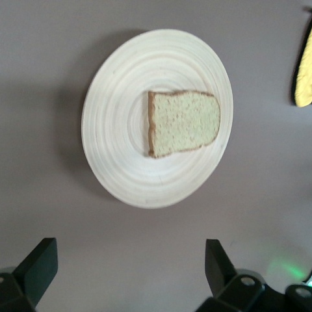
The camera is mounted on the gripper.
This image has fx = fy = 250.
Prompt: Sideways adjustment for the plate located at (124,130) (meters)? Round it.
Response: 0.03 left

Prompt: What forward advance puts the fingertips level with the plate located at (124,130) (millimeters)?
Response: 275

